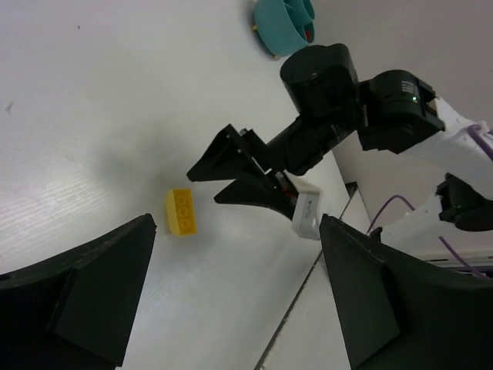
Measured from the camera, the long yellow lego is 15.7 inches away.
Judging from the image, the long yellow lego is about 2.5 inches long.
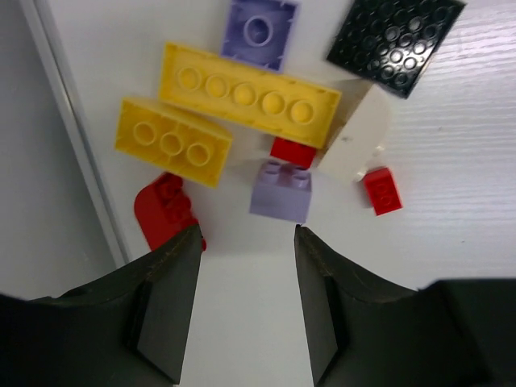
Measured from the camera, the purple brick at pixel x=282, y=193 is 6.6 inches away.
